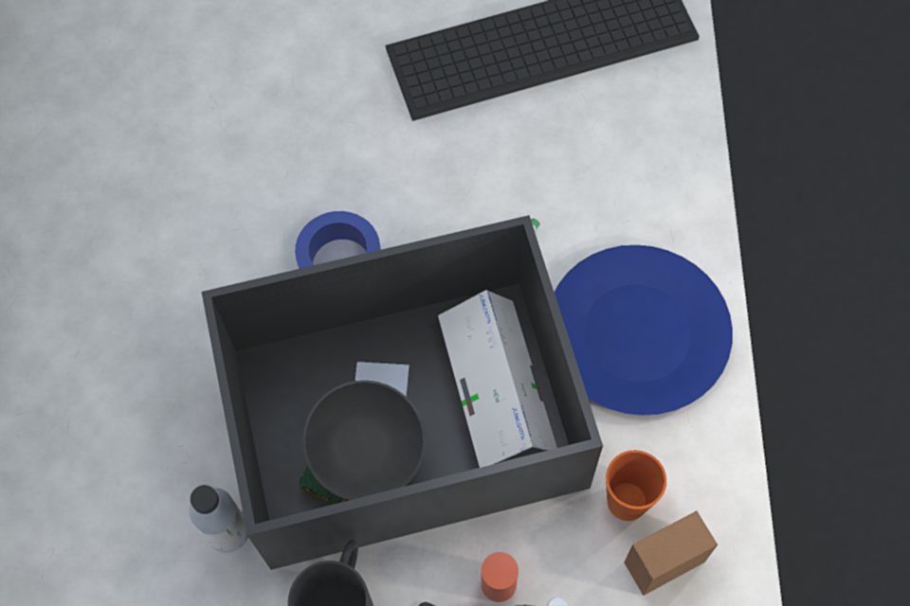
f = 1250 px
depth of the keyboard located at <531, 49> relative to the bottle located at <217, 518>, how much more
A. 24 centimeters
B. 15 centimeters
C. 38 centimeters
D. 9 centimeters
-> C. 38 centimeters
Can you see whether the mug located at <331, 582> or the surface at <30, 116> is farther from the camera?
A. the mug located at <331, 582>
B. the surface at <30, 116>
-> B. the surface at <30, 116>
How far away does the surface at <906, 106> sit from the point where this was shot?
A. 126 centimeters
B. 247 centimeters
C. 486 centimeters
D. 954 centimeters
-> B. 247 centimeters
